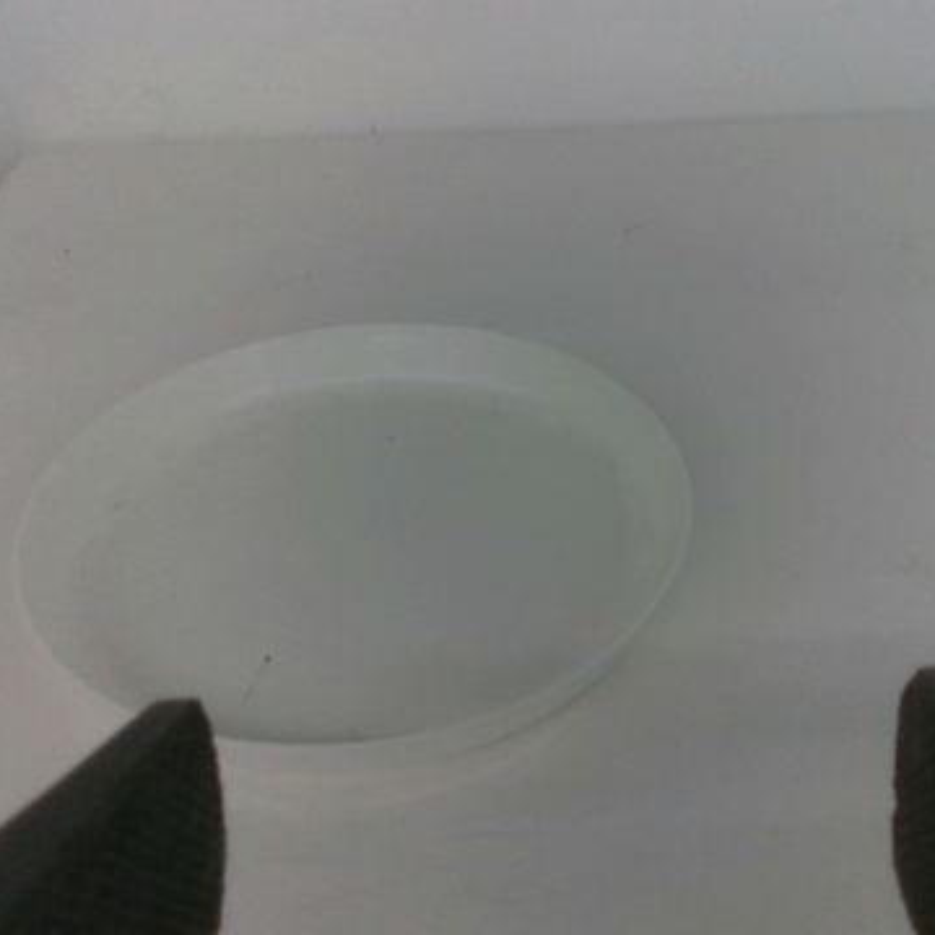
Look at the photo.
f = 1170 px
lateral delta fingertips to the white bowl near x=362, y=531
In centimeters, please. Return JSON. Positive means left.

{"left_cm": 5.3}

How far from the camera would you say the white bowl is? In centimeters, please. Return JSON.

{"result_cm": 34.7}

